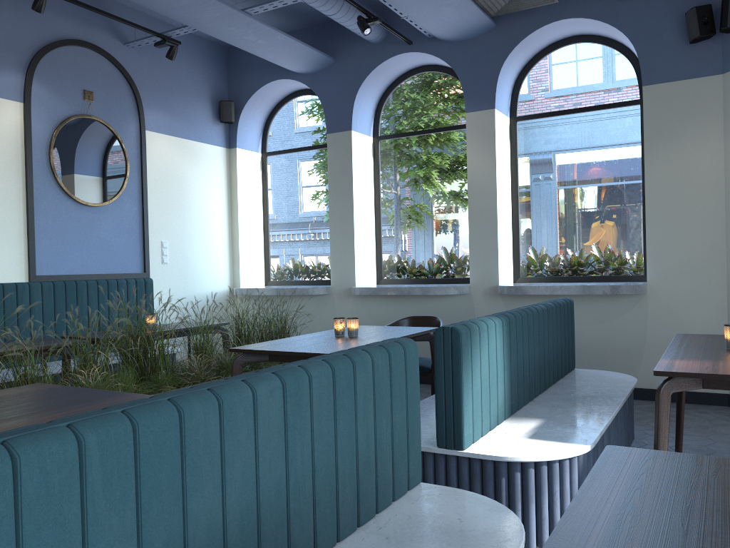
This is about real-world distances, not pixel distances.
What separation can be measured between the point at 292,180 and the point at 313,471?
6466 millimetres

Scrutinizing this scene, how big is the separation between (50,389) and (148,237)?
4.27 m

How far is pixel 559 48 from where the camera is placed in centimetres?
619

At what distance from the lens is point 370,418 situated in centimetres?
187

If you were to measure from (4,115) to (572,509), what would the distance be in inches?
221

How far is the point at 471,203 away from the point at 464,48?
4.95 ft

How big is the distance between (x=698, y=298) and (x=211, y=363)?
392cm

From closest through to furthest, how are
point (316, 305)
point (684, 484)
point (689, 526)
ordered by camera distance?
point (689, 526), point (684, 484), point (316, 305)

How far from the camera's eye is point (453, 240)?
6.79 m

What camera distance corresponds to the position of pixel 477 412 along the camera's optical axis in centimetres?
267

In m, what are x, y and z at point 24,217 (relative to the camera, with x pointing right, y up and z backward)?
(-2.91, 0.48, -5.40)

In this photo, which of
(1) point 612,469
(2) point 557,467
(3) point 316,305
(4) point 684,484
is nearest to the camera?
(4) point 684,484

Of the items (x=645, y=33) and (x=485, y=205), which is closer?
(x=645, y=33)

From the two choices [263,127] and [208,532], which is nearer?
[208,532]

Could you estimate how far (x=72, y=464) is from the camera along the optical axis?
1017mm

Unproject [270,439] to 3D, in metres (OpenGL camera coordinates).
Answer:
(-0.22, -0.38, -1.46)

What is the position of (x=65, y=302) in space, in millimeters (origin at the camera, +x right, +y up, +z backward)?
(-2669, -251, -5628)

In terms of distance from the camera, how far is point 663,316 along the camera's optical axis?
5346mm

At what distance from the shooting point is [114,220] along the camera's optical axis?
6.19m

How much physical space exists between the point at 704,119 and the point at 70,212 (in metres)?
5.54

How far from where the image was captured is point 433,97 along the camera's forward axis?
270 inches

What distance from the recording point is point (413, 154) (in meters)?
7.00

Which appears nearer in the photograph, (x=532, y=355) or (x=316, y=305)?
(x=532, y=355)
